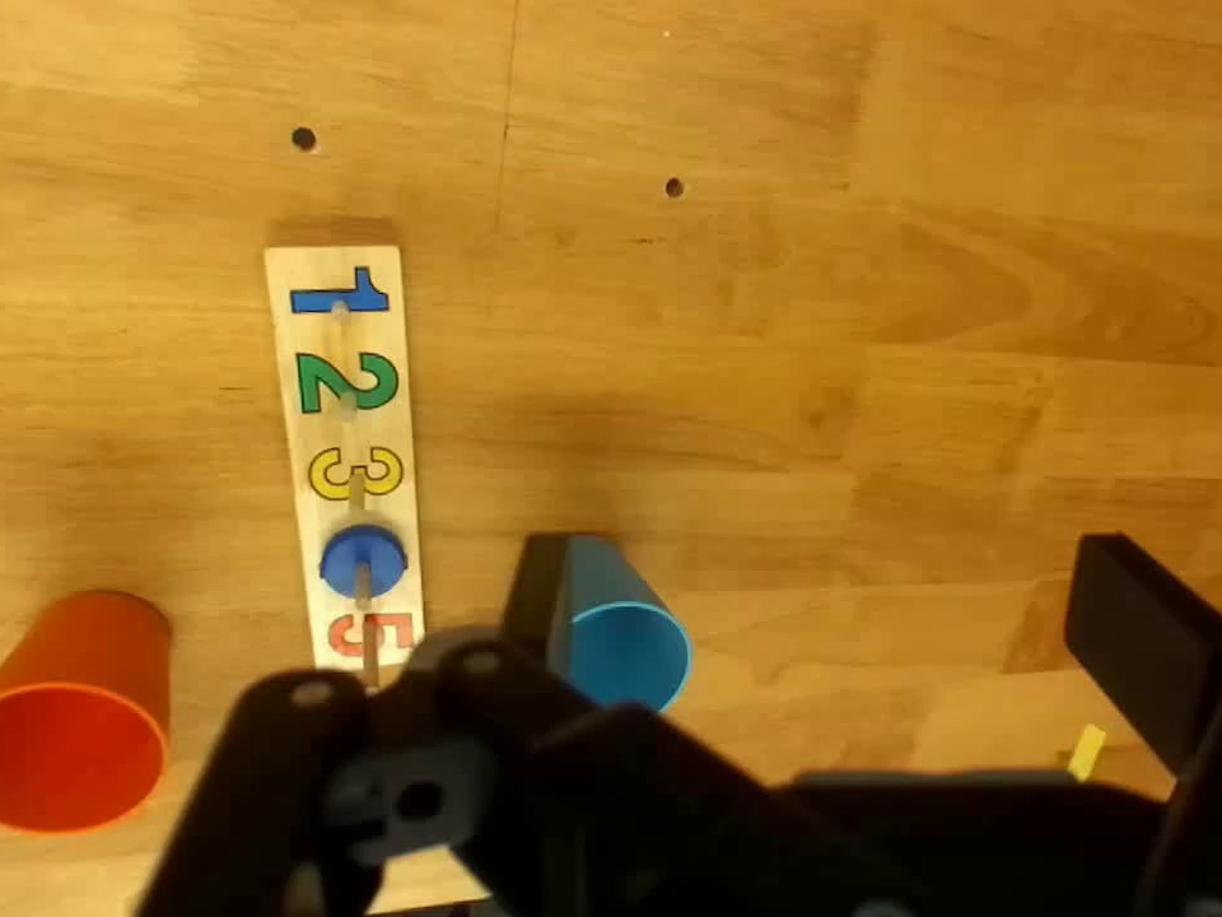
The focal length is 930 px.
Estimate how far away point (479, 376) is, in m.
0.439
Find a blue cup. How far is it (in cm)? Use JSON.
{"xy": [632, 645], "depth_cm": 46.2}
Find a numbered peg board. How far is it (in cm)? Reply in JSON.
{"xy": [331, 284], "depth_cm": 39.9}
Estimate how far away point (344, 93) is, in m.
0.373
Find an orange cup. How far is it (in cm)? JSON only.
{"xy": [54, 762], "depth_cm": 41.1}
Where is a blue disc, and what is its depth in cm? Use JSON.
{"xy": [359, 543], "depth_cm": 43.5}
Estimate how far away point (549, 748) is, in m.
0.091
